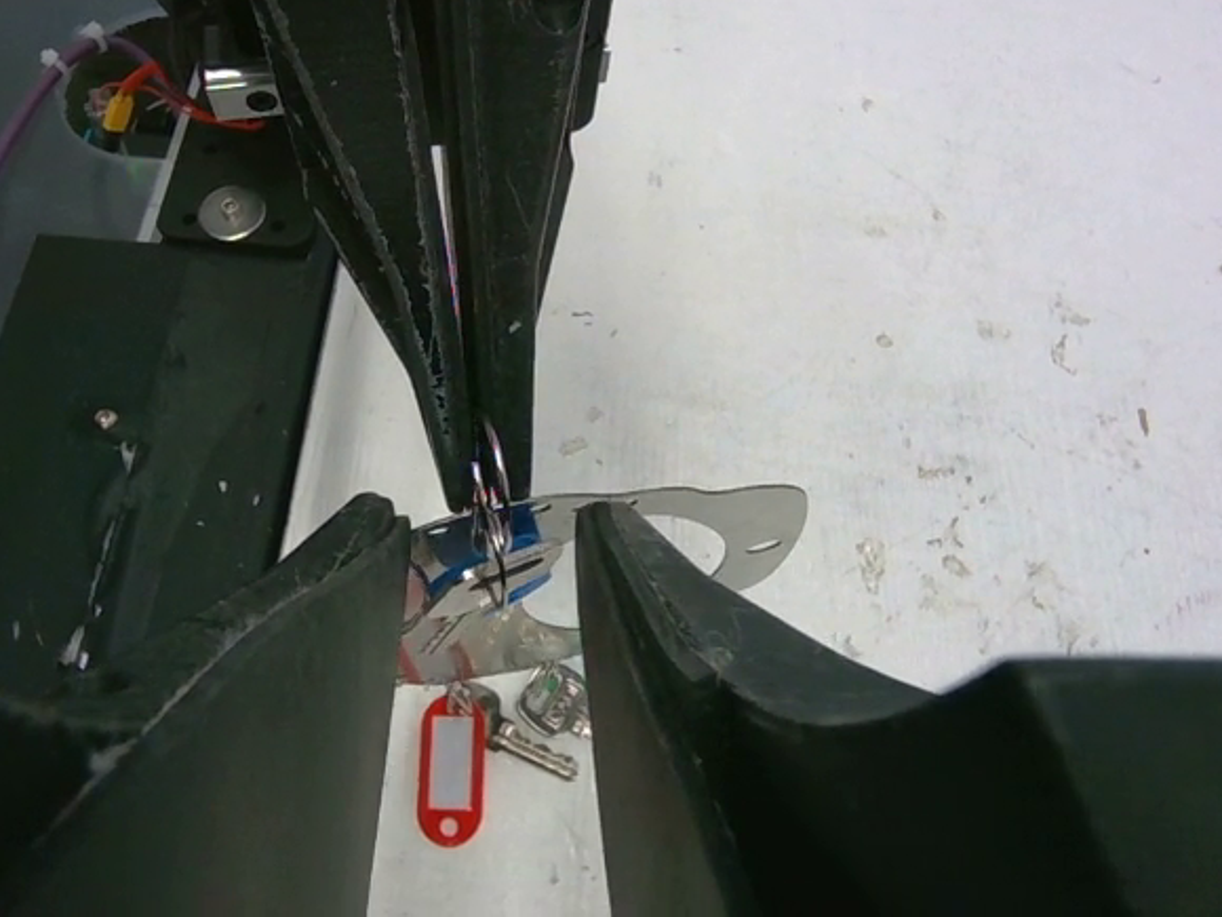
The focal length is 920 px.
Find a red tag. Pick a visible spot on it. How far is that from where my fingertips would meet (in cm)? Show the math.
Where the fingertips would meet: at (489, 521), depth ≈ 14.9 cm
Red tag: at (449, 795), depth ≈ 31.4 cm
Ahead = object depth - fingertip depth = 31.4 - 14.9 = 16.5 cm
Right of the fingertips ≈ -1.7 cm
Down from the fingertips ≈ 11.5 cm
Distance = √(ahead² + right² + down²) = √(16.5² + (-1.7)² + 11.5²) = 20.2 cm
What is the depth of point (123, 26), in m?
0.463
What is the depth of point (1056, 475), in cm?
36.8
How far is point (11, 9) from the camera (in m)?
0.476
